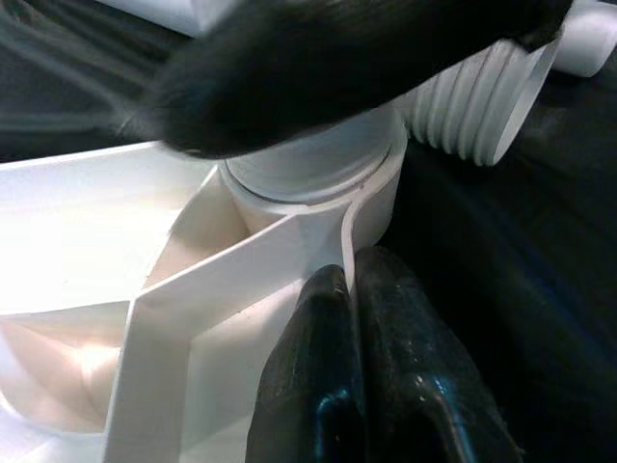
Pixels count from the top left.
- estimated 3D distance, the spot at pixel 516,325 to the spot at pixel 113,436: 4.2 inches
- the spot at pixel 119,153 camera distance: 5.6 inches
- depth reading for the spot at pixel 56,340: 5.3 inches
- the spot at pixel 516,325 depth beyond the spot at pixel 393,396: 2.0 inches
